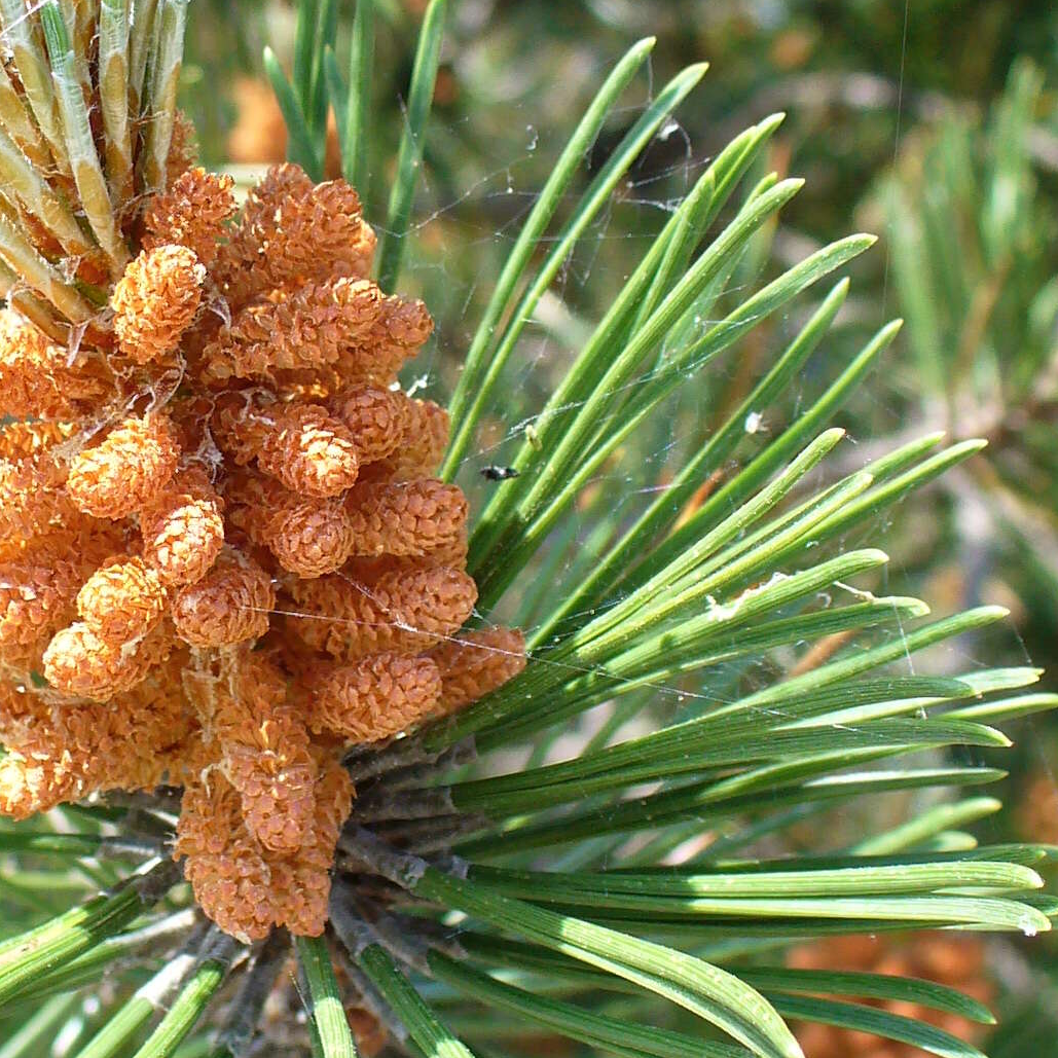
Guess how far the male pollen cone near (204, 537) is from the lens.
110 mm
